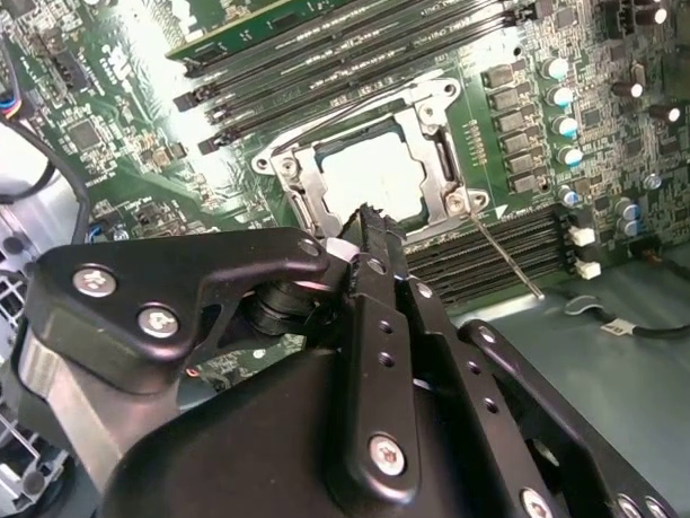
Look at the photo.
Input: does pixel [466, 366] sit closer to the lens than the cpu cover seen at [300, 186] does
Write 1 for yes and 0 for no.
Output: 1
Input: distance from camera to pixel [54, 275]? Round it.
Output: Approximately 0.07m.
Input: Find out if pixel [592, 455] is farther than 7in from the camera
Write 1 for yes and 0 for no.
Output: 0
